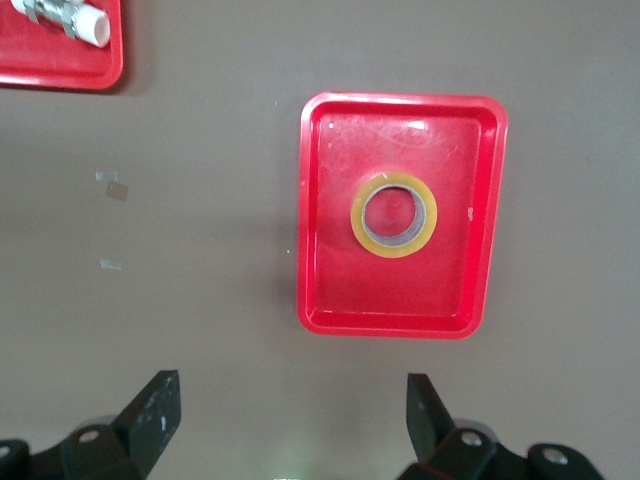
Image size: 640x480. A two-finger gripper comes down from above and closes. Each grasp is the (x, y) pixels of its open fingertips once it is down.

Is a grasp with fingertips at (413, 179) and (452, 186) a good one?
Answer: No

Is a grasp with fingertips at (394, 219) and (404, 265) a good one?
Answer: Yes

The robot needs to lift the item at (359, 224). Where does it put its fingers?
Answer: [[404, 200], [427, 179]]

